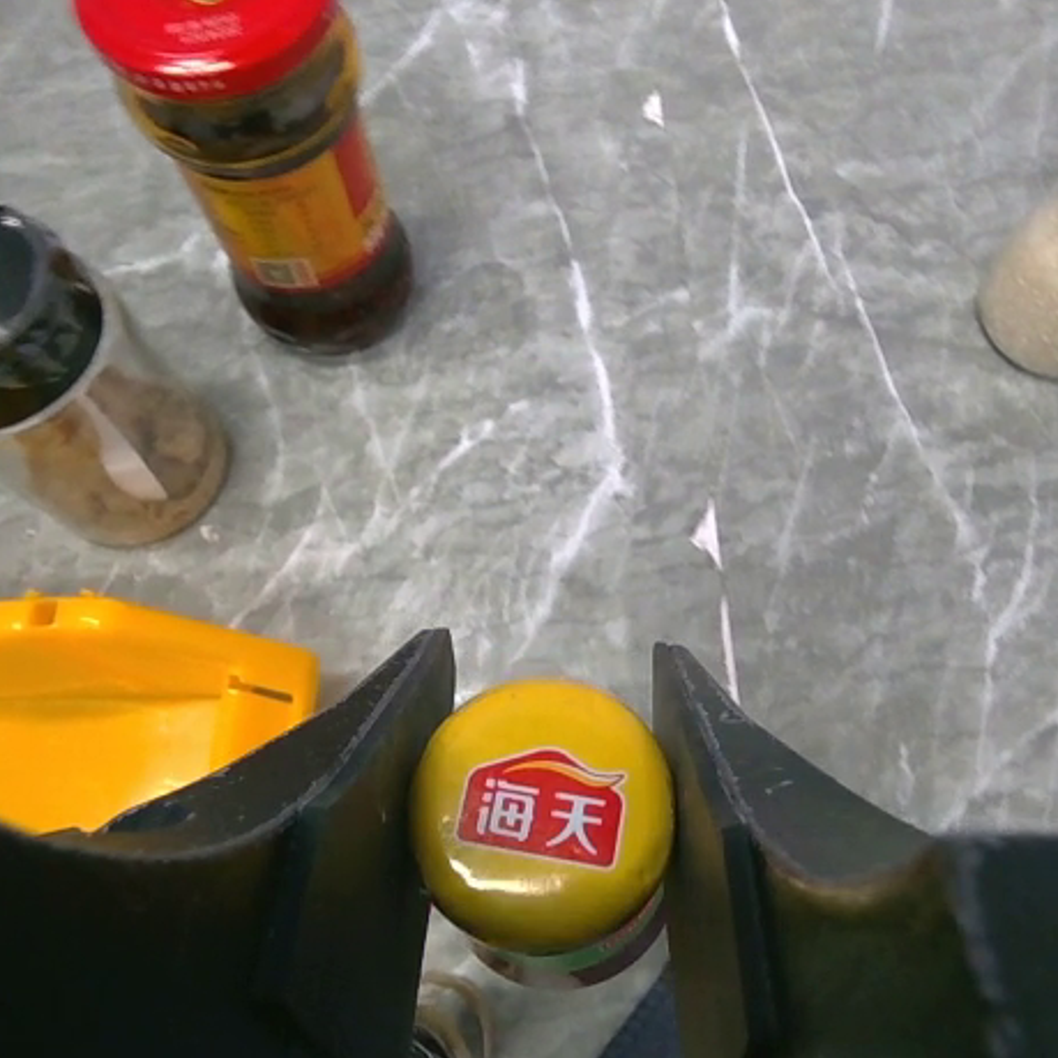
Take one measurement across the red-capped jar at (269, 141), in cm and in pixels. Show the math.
Actual span ≈ 5.7 cm
Opposite edges: (190, 188), (356, 92)
Span in the image = √((356 - 190)² + (188 - 92)²) = 192 px
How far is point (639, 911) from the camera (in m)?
0.110
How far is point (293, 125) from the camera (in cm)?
24.5
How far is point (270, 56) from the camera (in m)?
0.223
